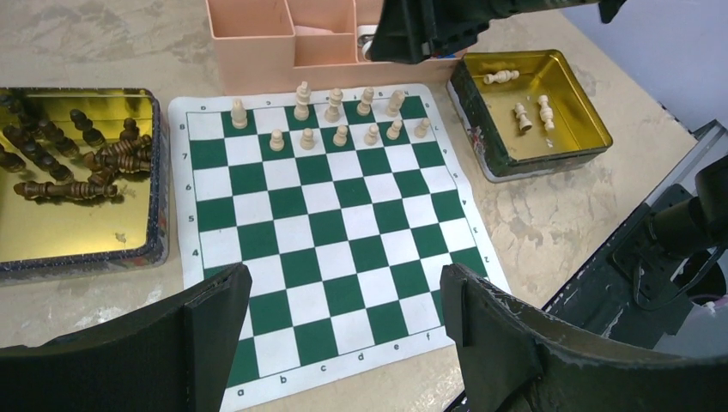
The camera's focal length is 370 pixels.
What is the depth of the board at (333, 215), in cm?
41.8
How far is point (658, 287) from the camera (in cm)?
45.1
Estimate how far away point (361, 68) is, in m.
0.46
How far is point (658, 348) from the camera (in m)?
0.42
